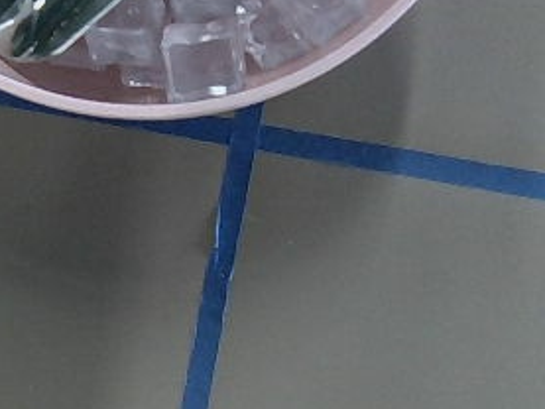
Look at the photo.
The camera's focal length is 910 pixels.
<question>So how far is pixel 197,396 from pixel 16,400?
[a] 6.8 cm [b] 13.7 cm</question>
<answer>[a] 6.8 cm</answer>
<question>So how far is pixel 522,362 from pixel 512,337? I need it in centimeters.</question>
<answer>1.0 cm</answer>
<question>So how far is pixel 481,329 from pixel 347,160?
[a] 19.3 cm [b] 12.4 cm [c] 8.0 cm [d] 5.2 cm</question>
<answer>[c] 8.0 cm</answer>
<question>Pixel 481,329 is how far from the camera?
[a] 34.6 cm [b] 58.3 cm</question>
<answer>[a] 34.6 cm</answer>
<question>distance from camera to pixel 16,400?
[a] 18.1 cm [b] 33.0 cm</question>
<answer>[b] 33.0 cm</answer>
